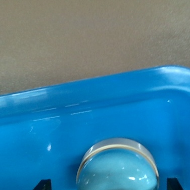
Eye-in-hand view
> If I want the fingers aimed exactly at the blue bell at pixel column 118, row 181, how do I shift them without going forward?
0.008 meters right, 0.019 meters up
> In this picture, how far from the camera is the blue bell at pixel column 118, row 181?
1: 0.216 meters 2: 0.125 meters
2
